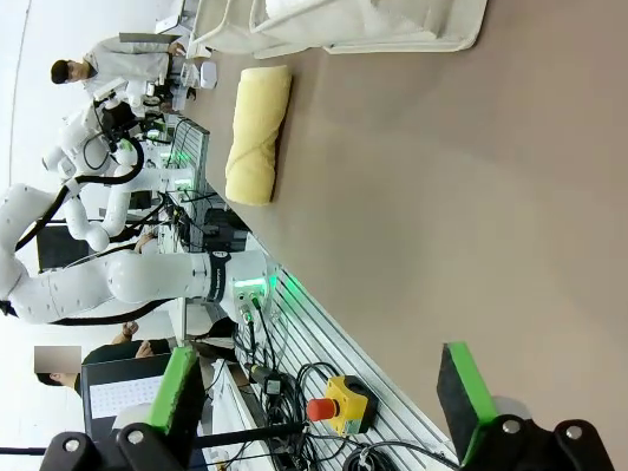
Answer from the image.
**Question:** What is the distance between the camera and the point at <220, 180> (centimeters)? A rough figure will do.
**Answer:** around 101 cm

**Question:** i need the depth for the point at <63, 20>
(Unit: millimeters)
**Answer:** around 3036 mm

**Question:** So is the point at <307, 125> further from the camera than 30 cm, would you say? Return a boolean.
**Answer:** true

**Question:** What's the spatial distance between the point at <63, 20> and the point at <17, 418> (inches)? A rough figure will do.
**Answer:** around 132 in

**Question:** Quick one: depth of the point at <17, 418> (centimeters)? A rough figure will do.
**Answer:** around 250 cm

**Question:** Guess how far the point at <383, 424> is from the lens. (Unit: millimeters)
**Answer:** around 644 mm

